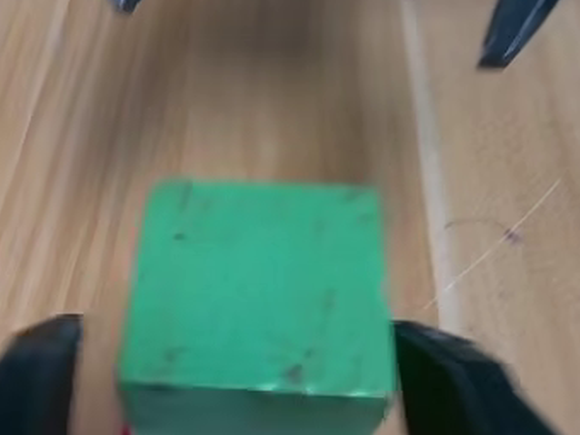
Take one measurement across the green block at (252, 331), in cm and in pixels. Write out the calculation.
Actual size ≈ 3.7 cm
Edges: (122, 328), (393, 336)
Size in the image = sqrt((393 - 122)^2 + (336 - 328)^2) = 271 px
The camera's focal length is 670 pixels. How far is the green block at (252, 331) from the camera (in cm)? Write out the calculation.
Depth = focal length * actual size / size in the image = 670 * 3.7 / 271 = 9.1 cm
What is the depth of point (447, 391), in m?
0.097
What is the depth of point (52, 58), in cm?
26.2
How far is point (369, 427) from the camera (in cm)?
9.2
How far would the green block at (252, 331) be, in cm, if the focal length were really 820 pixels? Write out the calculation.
Depth = focal length * actual size / size in the image = 820 * 3.7 / 271 = 11.2 cm
